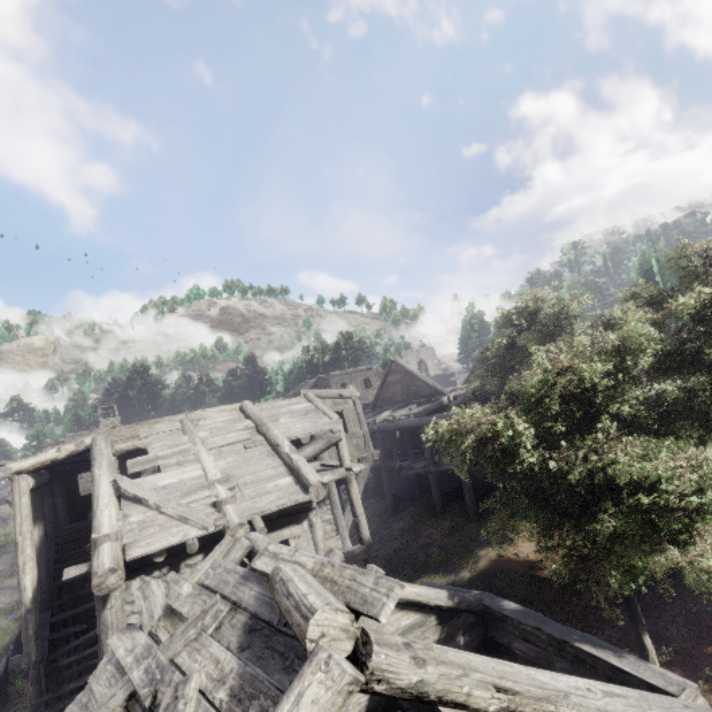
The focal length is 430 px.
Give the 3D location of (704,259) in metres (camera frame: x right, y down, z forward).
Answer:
(9.45, -2.55, 11.06)

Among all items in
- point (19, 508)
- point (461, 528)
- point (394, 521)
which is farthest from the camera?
point (394, 521)

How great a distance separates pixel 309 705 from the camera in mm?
3108

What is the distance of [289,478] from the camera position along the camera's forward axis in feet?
39.2

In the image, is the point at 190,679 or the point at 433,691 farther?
the point at 190,679

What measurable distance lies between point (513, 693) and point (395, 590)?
4.65ft

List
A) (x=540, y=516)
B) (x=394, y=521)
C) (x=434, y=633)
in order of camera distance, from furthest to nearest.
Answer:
(x=394, y=521)
(x=540, y=516)
(x=434, y=633)

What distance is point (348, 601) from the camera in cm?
409

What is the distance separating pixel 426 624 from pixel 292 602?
5923mm

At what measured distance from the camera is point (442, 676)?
3567 mm

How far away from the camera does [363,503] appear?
30245 millimetres

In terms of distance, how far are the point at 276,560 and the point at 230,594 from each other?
2.58ft

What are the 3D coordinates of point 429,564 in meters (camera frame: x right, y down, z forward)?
(3.15, 8.90, 17.99)

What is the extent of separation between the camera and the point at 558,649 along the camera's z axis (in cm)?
731

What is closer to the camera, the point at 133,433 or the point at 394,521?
the point at 133,433

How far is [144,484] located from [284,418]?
4961 millimetres

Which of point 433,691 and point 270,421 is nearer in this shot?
point 433,691

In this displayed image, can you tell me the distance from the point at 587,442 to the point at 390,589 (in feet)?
21.0

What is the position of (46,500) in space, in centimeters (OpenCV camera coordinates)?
(-1154, 548, 1688)

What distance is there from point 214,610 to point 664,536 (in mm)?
7322

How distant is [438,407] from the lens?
2343 cm

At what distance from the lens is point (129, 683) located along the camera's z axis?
521cm

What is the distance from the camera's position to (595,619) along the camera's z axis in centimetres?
1162
